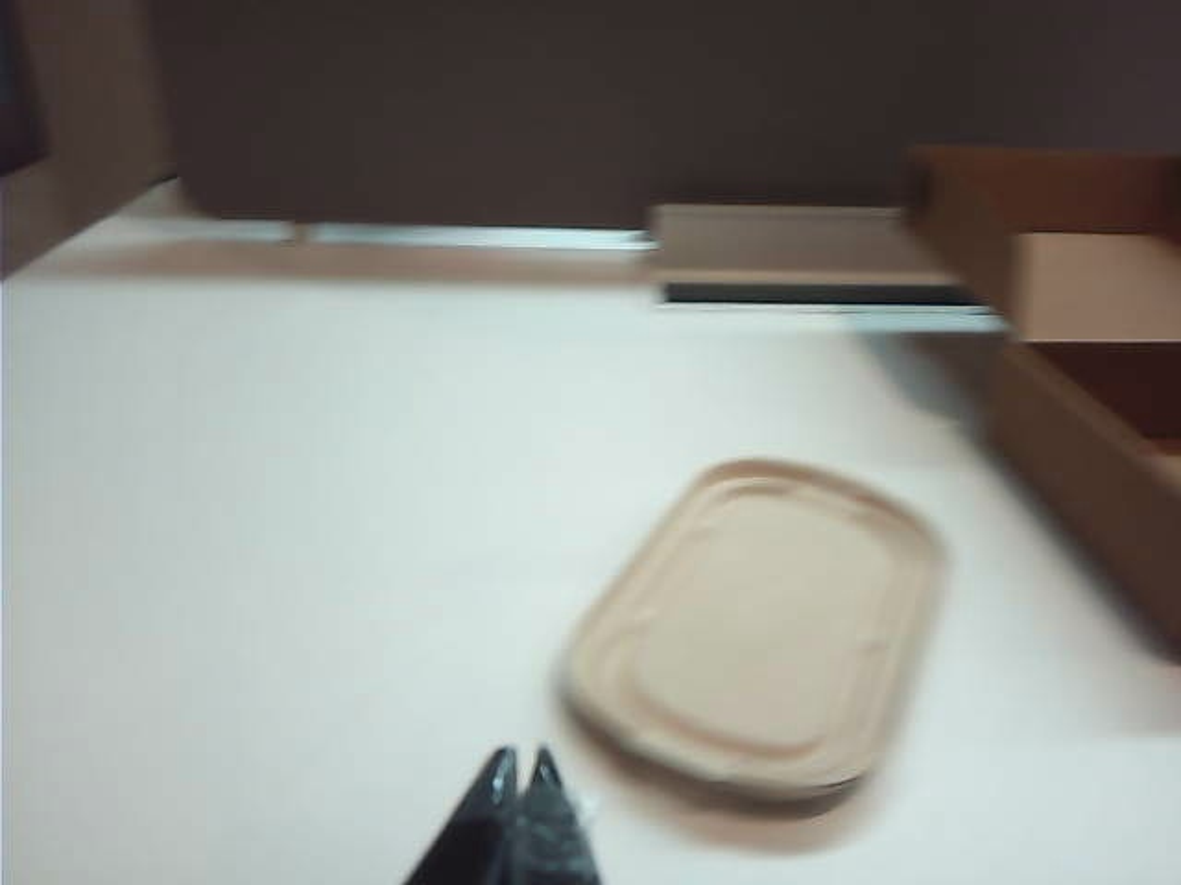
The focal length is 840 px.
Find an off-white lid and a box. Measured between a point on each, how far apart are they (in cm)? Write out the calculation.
Off-white lid: at (744, 655), depth ≈ 32.8 cm
Box: at (1060, 238), depth ≈ 62.7 cm
Gap in the image plane ≈ 36.9 cm
Depth gap = 62.7 - 32.8 = 29.9 cm
Straight-line distance = √(gap in the image plane² + depth gap²) = √(36.9² + 29.9²) = 47.5 cm
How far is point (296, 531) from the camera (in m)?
0.391
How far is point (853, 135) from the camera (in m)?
0.728
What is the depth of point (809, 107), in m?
0.715
